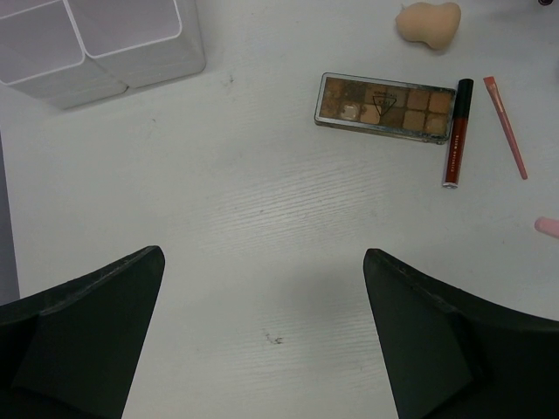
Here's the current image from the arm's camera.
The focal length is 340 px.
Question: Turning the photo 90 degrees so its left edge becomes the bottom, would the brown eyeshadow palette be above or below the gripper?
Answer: above

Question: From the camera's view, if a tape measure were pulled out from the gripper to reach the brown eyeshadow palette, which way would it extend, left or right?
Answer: right

